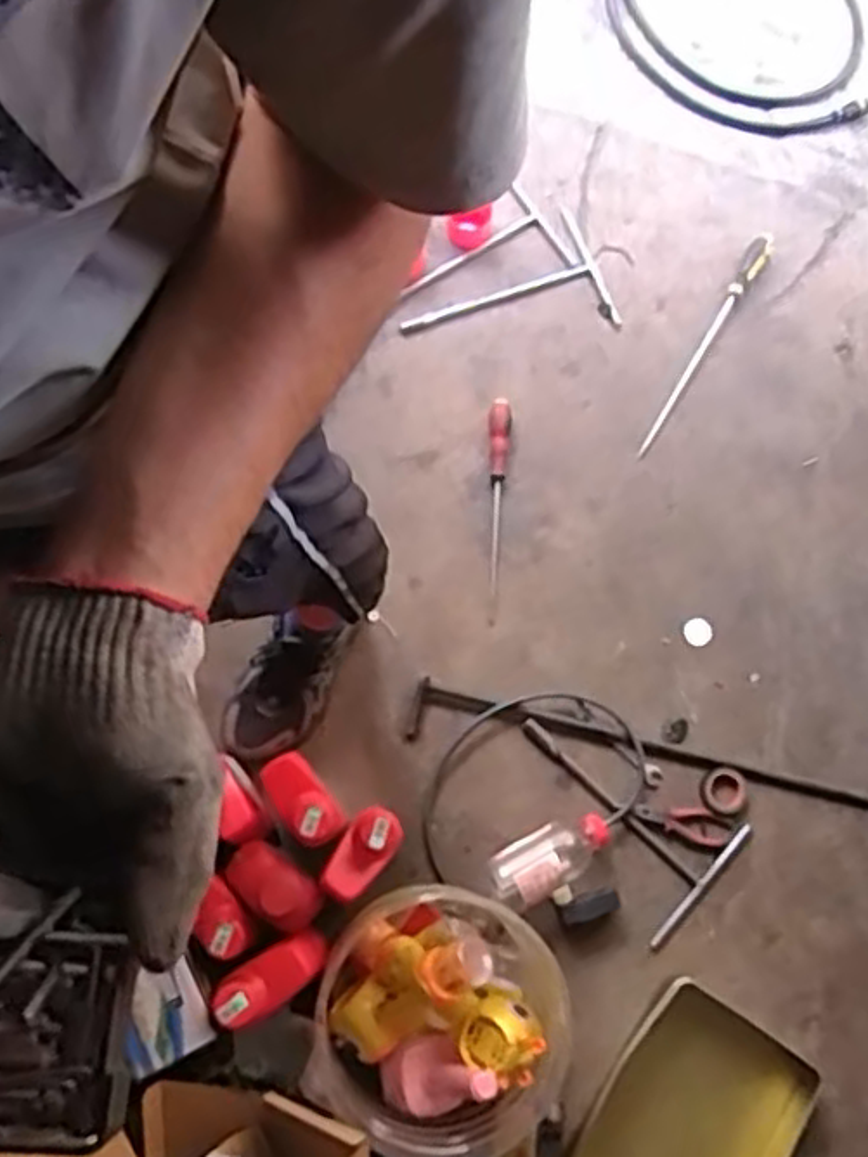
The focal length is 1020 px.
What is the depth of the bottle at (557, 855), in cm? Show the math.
Edge pixels: (494, 889), (610, 827)
Actual size across the view ≈ 16.2 cm
Size in pixels = √((610 - 494)² + (889 - 827)²) = 132 px
Depth = focal length × actual size / size in pixels = 1020 × 16.2 / 132 = 125.2 cm
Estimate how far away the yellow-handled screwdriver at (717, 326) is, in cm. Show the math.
Edge pixels: (767, 235), (648, 453)
Actual size across the view ≈ 35.0 cm
Size in pixels = √((767 - 648)² + (453 - 235)²) = 248 px
Depth = focal length × actual size / size in pixels = 1020 × 35.0 / 248 = 144.0 cm
